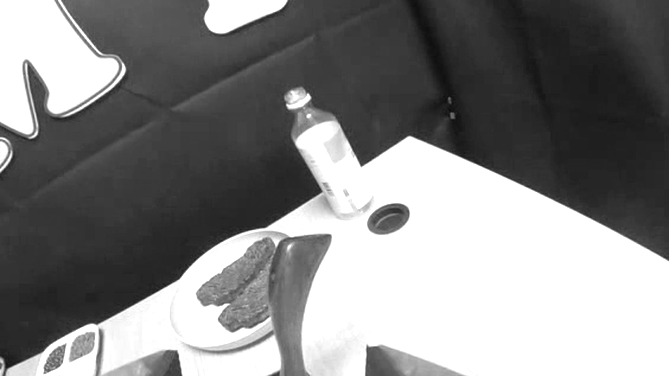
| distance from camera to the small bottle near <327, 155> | 454 mm |
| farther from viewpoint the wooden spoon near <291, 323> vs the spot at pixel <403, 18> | The spot at pixel <403, 18> |
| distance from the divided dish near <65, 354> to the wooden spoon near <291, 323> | 526 mm |
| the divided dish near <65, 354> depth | 447 mm |
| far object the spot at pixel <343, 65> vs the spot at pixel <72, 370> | The spot at pixel <343, 65> |
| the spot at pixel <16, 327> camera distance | 526 mm |
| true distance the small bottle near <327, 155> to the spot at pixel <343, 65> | 352 mm |
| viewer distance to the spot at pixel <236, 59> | 614 mm |
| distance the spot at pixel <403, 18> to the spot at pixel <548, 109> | 382 mm |
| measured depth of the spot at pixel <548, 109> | 697 mm |
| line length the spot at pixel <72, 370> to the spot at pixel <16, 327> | 289 mm |
